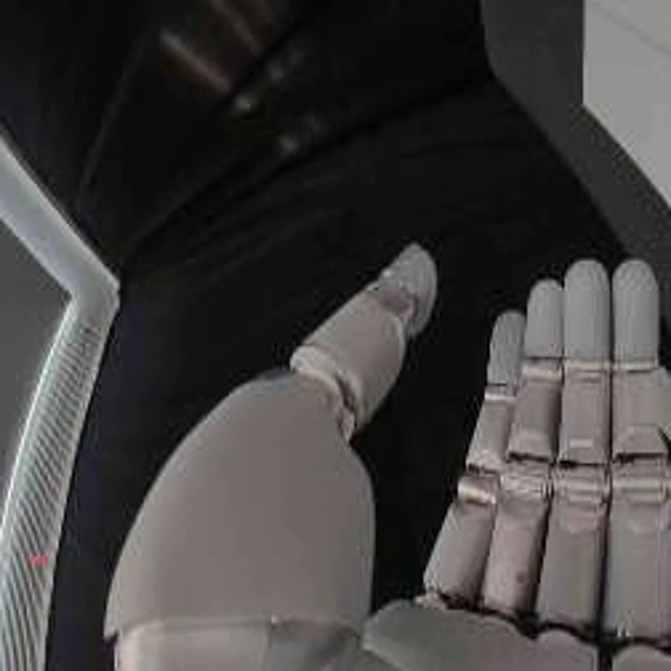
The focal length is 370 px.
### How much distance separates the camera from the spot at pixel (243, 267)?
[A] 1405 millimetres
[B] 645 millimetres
A

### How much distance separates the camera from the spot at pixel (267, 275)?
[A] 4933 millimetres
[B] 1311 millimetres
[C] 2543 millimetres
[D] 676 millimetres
B

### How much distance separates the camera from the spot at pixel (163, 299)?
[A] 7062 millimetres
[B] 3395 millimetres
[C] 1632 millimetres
C

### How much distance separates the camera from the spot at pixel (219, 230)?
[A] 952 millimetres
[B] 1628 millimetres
B

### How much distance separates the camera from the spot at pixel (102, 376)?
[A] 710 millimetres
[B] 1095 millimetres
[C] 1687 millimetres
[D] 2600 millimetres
C

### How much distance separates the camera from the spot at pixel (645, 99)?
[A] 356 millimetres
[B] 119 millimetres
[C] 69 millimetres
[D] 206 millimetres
D

